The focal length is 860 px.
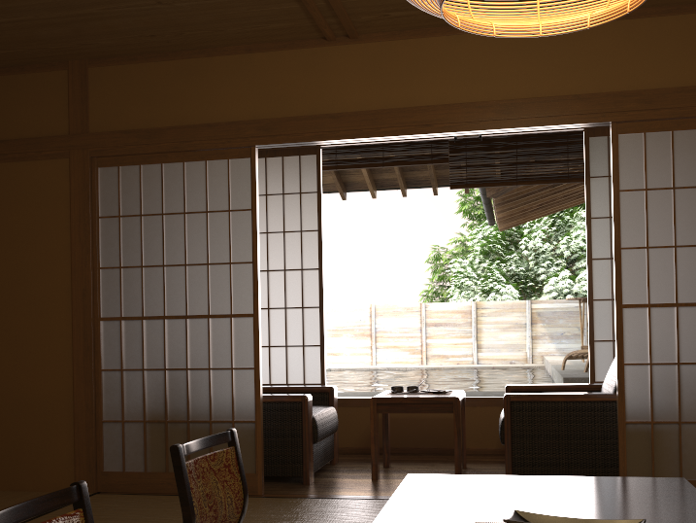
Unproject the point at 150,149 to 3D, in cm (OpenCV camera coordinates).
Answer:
(-112, -64, 493)

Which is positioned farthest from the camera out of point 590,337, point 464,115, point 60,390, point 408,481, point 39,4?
point 590,337

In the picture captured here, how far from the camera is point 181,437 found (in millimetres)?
7759

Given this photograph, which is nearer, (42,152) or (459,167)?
(42,152)

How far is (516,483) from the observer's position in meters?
3.00

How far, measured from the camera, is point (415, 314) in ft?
40.6

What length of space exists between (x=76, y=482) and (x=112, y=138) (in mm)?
3205

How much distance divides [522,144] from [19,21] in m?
3.47

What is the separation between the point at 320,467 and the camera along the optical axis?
5.30 meters

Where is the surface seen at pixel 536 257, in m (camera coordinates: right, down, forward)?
(3.66, -0.08, 16.84)

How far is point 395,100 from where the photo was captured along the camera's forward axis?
15.4ft

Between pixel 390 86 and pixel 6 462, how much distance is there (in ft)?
10.2

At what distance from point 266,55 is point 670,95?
213 cm

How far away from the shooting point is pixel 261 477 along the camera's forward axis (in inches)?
185

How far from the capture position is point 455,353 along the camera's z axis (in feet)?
40.1

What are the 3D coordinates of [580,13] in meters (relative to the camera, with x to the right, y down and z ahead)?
(0.64, -0.68, 2.43)

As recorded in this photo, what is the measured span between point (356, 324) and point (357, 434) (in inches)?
246

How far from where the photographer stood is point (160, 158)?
16.3 ft

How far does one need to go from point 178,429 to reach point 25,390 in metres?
2.93

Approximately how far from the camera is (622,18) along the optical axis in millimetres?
4486

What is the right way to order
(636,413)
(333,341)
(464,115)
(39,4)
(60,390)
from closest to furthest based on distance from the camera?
(39,4) < (464,115) < (60,390) < (636,413) < (333,341)

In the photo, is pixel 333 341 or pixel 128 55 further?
pixel 333 341

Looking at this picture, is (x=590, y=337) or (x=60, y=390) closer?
(x=60, y=390)
